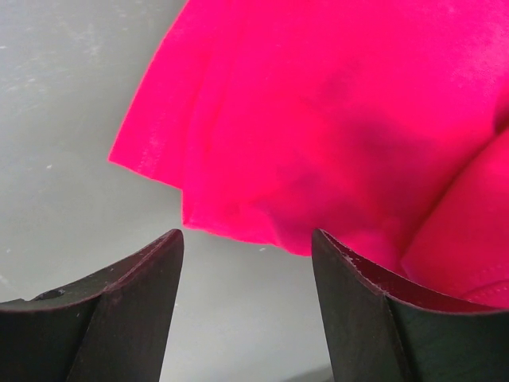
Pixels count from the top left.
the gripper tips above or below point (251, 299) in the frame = above
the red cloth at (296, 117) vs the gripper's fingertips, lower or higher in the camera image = higher
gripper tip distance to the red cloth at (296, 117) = 0.06 m
